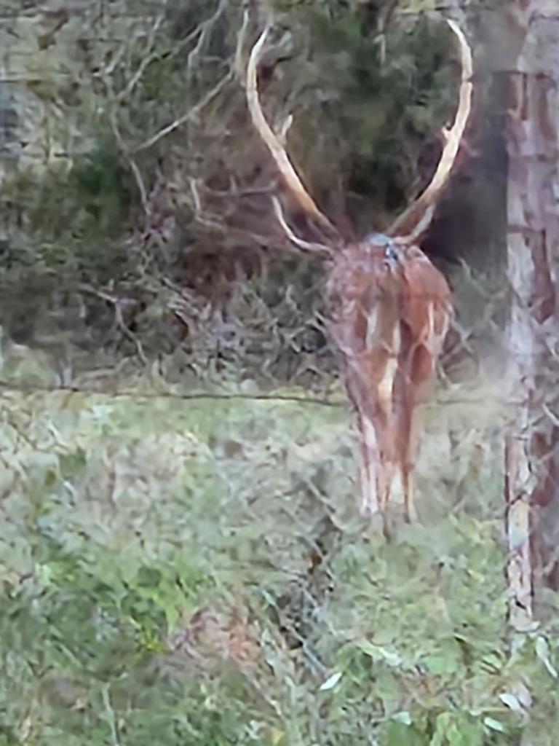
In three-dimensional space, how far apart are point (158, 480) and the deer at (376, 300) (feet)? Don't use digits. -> Three feet
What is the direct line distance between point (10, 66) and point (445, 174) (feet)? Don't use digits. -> Five feet
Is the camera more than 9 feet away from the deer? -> Yes
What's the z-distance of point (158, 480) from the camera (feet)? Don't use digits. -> Sixteen feet
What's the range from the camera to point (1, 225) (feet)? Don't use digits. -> Sixteen feet
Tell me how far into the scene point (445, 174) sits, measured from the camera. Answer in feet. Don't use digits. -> Sixteen feet
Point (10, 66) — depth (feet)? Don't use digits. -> Sixteen feet
